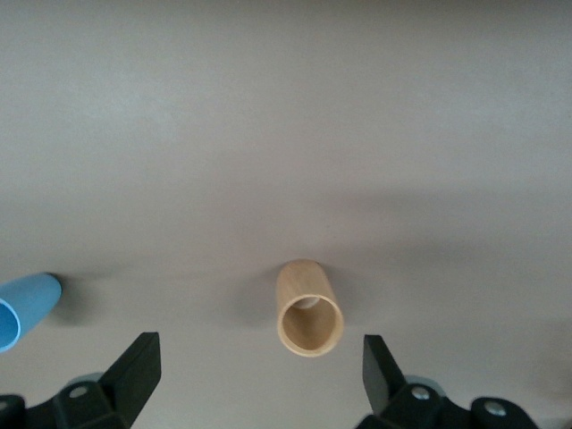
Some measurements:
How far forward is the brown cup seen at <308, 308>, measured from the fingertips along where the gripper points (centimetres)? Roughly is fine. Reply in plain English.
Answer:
For the fingertips to be even with the brown cup seen at <308, 308>, the arm must advance 34 centimetres.
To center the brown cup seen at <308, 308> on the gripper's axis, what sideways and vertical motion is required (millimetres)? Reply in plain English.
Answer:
The sideways and vertical offset from the gripper's axis to the brown cup seen at <308, 308> is 45 millimetres right and 119 millimetres down.
